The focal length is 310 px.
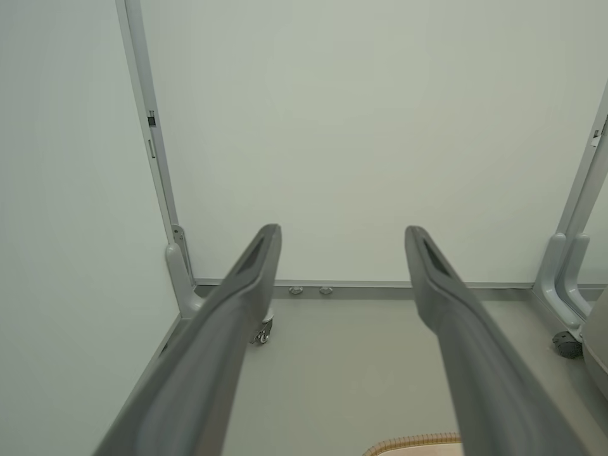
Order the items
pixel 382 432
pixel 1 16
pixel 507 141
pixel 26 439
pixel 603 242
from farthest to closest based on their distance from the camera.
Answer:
pixel 603 242, pixel 507 141, pixel 382 432, pixel 26 439, pixel 1 16

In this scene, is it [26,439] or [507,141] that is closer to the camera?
[26,439]

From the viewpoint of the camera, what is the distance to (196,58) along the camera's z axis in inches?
22.74

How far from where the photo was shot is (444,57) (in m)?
0.553

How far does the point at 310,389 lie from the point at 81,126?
0.575 metres

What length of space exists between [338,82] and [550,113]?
44.6 centimetres

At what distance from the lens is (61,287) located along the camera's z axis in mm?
397

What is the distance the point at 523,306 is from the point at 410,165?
1.719 ft

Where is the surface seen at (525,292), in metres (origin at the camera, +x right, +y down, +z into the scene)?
(0.614, 0.180, 0.805)

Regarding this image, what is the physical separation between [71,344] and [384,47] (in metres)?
0.669

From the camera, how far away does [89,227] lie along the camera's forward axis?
17.14 inches

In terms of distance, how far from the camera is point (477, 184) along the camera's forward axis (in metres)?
0.662

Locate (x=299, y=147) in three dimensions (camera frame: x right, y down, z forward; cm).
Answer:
(-0.7, -16.7, 64.6)

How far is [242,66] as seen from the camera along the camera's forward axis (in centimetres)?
58.1

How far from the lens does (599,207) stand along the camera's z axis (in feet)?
2.177

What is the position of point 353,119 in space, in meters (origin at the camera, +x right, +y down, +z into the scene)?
(0.101, -0.219, 0.615)

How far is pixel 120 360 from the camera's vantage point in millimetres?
508

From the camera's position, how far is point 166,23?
0.552 meters

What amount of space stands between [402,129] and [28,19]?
574 millimetres

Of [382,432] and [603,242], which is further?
[603,242]

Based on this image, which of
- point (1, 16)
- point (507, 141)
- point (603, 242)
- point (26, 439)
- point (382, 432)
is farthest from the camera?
point (603, 242)

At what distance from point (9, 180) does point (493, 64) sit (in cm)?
74.8
